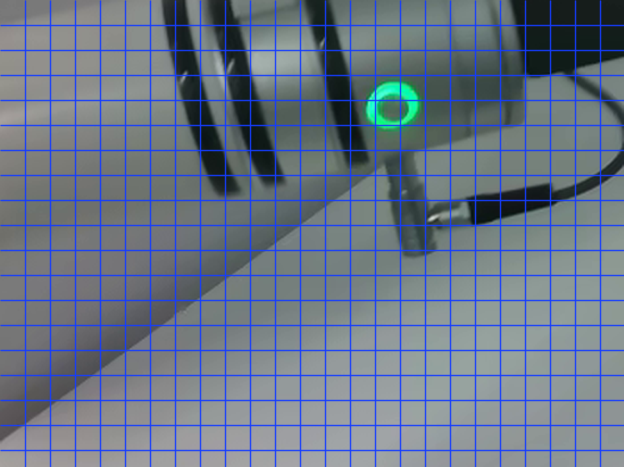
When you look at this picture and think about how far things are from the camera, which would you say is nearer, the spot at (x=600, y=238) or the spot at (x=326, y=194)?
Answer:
The spot at (x=600, y=238).
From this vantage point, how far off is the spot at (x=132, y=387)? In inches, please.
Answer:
Approximately 25.7in.
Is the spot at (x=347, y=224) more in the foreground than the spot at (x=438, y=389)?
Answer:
No.
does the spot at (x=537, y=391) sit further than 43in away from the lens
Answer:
No.
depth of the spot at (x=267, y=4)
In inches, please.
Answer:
Approximately 10.7in.
